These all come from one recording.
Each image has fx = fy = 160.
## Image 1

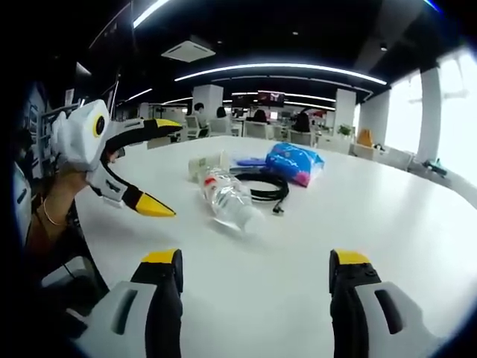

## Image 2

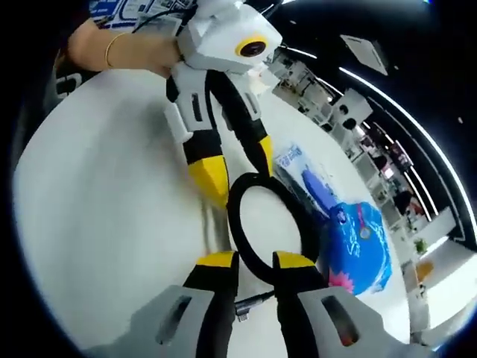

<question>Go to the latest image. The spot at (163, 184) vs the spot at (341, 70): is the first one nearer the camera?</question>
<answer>yes</answer>
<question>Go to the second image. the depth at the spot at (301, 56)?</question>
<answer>413.4cm</answer>
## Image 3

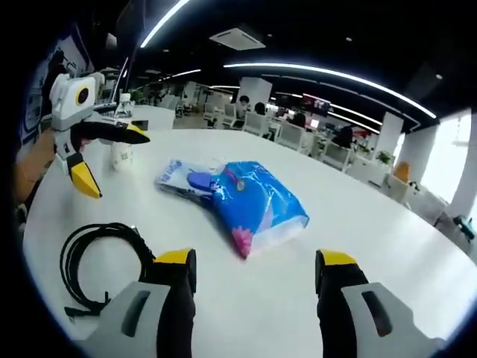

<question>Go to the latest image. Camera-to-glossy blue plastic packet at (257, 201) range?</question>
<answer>19.8cm</answer>
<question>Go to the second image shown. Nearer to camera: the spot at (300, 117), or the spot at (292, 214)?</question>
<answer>the spot at (292, 214)</answer>
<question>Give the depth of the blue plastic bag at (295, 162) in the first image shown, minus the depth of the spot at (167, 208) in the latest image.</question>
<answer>16.0cm</answer>
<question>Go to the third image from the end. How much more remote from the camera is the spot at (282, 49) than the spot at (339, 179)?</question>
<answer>251.5cm</answer>
